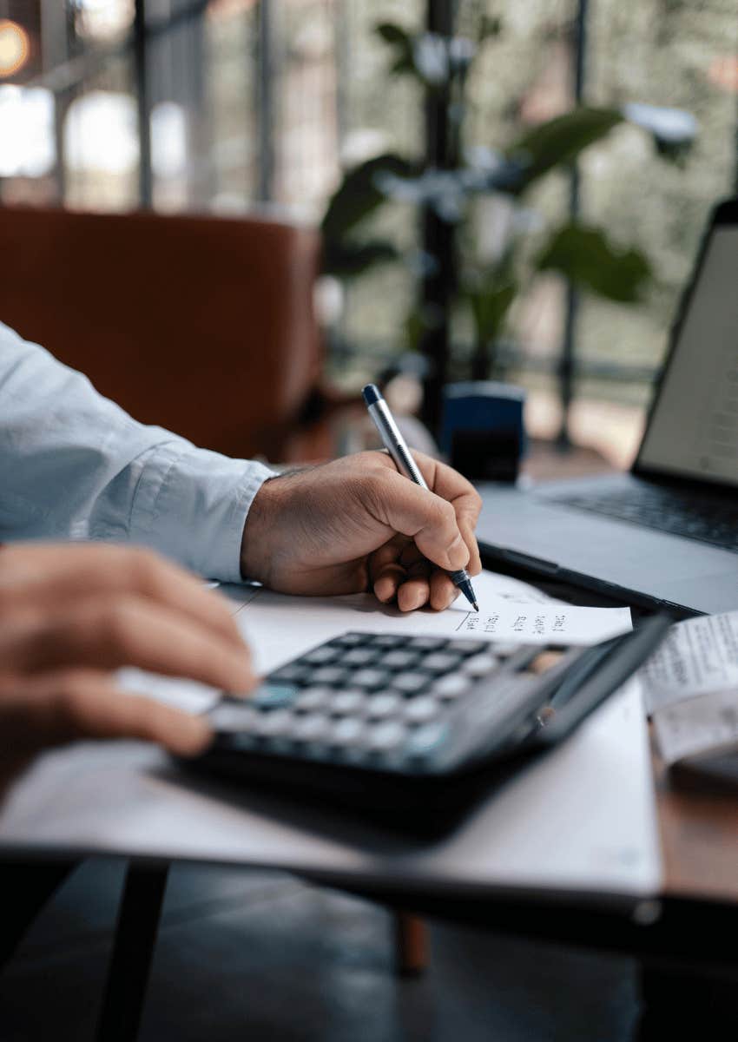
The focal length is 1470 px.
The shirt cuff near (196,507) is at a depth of 0.738m.
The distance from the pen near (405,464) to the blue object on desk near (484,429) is 0.248m.
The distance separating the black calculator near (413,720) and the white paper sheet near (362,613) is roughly 0.167m.
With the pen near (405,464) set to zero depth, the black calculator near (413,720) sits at -0.224m.
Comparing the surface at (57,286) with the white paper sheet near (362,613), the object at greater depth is the surface at (57,286).
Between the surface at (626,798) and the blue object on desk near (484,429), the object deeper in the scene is the blue object on desk near (484,429).
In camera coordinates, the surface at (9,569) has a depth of 0.503m.
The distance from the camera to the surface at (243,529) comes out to 0.725m.
